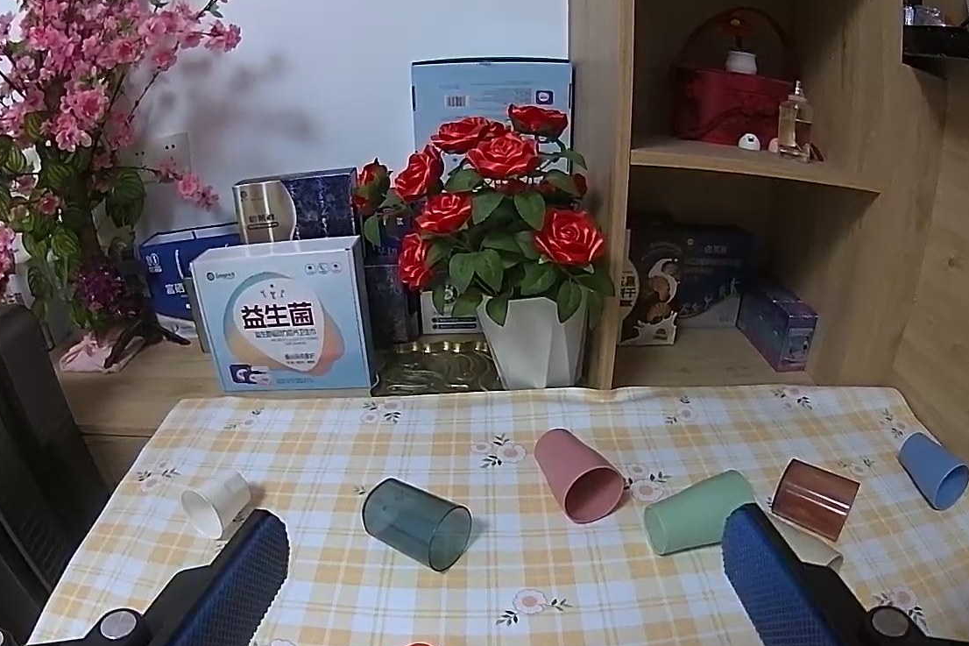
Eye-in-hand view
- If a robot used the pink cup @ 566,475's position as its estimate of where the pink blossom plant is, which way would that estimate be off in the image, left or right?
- Right
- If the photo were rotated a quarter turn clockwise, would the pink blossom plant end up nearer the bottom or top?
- Top
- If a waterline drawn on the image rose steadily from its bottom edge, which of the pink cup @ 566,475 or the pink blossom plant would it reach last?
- The pink blossom plant
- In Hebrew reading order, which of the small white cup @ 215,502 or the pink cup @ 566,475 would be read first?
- The pink cup
